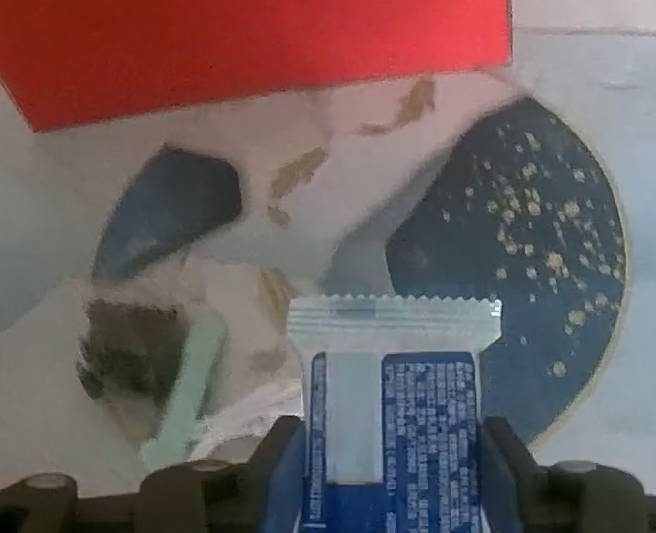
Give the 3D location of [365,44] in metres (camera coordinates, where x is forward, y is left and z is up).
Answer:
(0.334, -0.016, 0.104)

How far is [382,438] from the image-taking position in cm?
12.6

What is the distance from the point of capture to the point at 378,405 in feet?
0.424

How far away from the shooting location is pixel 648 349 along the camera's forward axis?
24.9 cm

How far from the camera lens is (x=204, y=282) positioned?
0.309 meters

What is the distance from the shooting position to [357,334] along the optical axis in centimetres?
13.8

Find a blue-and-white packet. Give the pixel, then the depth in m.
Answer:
(393, 448), 0.125 m

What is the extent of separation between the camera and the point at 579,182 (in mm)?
299

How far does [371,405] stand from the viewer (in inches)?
5.10

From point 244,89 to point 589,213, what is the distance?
177mm

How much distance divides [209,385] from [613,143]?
201 mm

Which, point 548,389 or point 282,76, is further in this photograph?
point 282,76

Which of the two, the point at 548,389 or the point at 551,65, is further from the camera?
the point at 551,65

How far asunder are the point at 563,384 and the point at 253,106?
0.206 metres

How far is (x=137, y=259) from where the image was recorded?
0.324 m

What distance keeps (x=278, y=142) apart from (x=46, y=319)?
13.5cm

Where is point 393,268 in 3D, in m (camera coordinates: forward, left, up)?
(0.293, -0.026, -0.001)

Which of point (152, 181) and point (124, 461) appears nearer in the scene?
point (124, 461)
